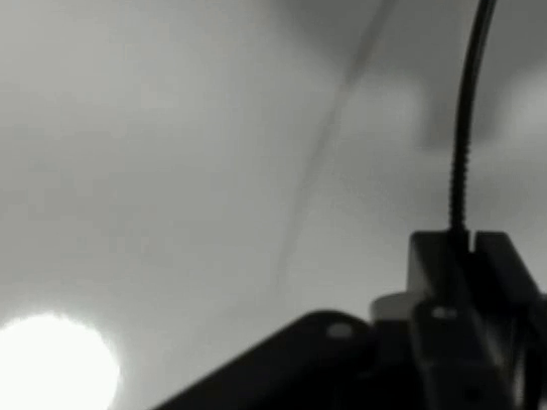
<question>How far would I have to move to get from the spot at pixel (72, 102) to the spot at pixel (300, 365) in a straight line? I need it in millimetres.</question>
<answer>124 mm.</answer>
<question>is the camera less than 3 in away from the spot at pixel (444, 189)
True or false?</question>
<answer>False.</answer>
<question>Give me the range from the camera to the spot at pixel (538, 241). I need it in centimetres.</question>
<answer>22.6 cm.</answer>
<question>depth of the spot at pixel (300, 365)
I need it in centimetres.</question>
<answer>11.0 cm.</answer>
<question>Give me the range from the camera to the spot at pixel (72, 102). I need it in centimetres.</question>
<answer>20.7 cm.</answer>
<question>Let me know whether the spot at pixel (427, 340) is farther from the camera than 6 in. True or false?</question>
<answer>False.</answer>
